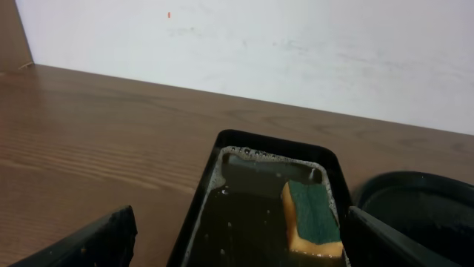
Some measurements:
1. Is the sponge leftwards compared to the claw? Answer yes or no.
no
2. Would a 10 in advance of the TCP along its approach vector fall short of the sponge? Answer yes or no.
no
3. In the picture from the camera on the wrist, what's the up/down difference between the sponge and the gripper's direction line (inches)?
5.3 down
